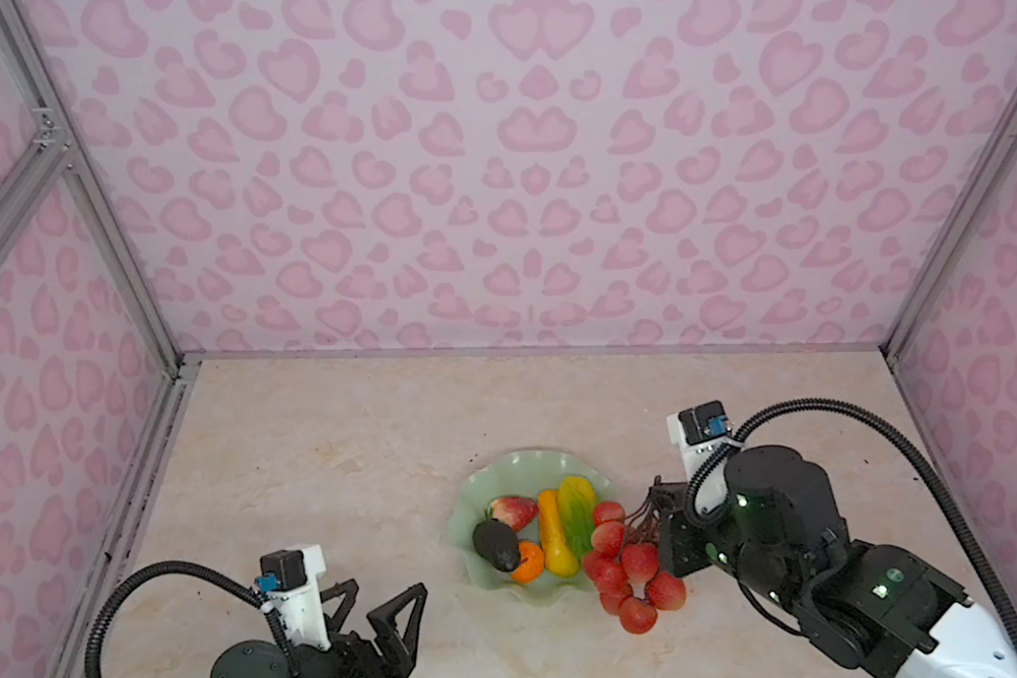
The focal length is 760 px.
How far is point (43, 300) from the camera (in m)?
0.95
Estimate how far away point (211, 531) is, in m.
1.03
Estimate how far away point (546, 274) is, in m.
1.16
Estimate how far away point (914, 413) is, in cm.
121.2
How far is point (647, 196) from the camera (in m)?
1.06
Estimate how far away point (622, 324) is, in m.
1.24
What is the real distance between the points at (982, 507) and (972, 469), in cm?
5.8
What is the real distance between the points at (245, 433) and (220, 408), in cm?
7.6
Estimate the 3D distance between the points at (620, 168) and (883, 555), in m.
0.67
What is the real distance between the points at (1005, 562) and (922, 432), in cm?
23.3
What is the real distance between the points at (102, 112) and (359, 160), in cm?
32.1
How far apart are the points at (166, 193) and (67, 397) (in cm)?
30.6
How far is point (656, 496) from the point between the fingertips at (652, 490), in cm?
1.4
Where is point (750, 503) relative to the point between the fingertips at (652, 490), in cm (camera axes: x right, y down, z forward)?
2.8, -1.0, -20.7
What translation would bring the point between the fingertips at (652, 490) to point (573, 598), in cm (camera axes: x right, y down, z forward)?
-6.2, 14.1, 14.4
